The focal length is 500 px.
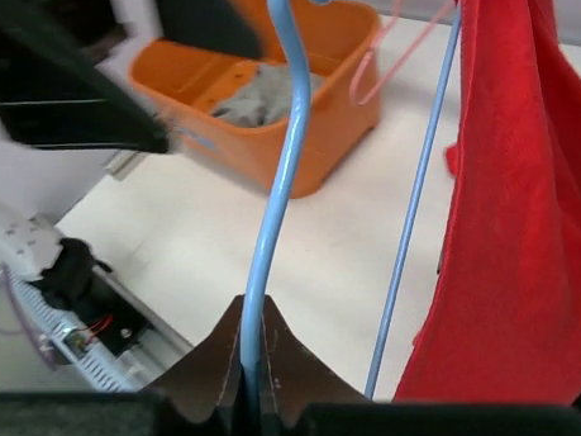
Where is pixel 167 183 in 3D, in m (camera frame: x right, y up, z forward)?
(-0.220, 0.062, 0.875)

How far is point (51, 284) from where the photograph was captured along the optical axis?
61.6 cm

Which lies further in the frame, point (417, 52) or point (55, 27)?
point (417, 52)

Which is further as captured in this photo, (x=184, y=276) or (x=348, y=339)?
(x=184, y=276)

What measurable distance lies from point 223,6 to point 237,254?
488mm

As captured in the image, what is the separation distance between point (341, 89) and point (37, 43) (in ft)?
1.649

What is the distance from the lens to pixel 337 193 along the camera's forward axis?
2.454 ft

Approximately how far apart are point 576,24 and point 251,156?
1.797 feet

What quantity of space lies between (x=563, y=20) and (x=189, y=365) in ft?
2.985

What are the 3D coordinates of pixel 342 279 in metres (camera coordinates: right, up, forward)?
(0.068, -0.082, 0.657)

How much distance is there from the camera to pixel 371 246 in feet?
2.215

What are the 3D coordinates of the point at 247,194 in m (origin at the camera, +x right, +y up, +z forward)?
(-0.071, 0.037, 0.801)

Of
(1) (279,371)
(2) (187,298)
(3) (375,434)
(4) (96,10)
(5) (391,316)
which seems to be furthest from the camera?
(2) (187,298)

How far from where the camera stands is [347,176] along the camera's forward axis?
2.504 ft

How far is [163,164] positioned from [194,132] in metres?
0.161

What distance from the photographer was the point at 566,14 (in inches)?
31.55

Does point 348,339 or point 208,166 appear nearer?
point 348,339

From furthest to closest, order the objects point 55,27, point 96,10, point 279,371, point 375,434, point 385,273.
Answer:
point 385,273, point 96,10, point 55,27, point 279,371, point 375,434

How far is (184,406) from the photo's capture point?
0.066 meters

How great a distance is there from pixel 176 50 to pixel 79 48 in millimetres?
711

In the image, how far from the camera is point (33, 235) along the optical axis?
0.595 metres

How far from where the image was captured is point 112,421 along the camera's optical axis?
31 millimetres

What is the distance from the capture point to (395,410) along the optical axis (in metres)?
0.033
